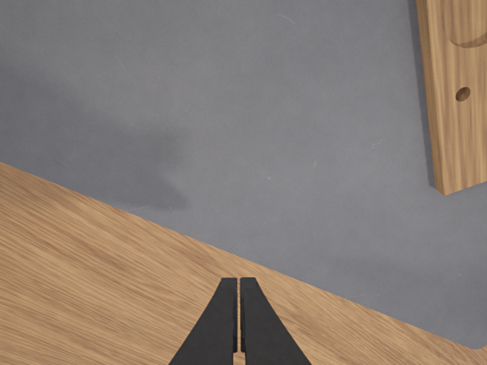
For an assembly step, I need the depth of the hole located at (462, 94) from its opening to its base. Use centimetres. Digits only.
0.5
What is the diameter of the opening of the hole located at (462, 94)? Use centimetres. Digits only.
0.7
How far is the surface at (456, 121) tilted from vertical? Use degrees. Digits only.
90
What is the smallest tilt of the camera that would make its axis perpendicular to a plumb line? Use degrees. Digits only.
60
